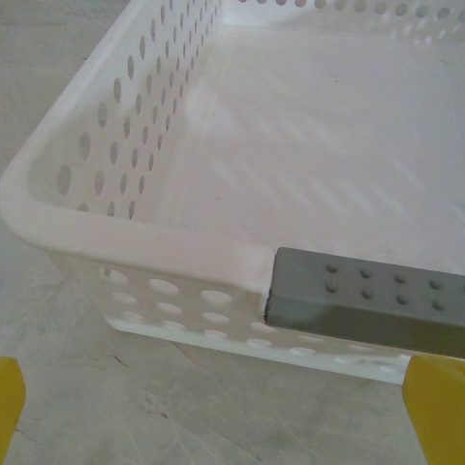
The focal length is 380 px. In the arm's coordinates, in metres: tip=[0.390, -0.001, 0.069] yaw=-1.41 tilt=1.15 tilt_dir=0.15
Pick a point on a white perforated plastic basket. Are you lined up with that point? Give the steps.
White perforated plastic basket: at (227, 131)
Spot straight below the gripper: (208, 428)
Error right in the image ≈ 0.010 m
Error up in the image ≈ 0.157 m
Image right, in the arm's axes = (cos(yaw), sin(yaw)) = (cos(-1.41), sin(-1.41)) = (0.160, -0.987)
Image up, in the arm's axes = (-sin(yaw), cos(yaw)) = (0.987, 0.160)
Move = error right · image right + error up · image up = 0.010 · (0.160, -0.987) + 0.157 · (0.987, 0.160) = (0.157, 0.015) m
New position = tip + move = (0.390, -0.001) + (0.157, 0.015) = (0.547, 0.014) m
Distance to move = √(0.157² + 0.015²) = 0.158 m
Lined up (within 0.02 m)? 0.158 ≥ 0.02, so no
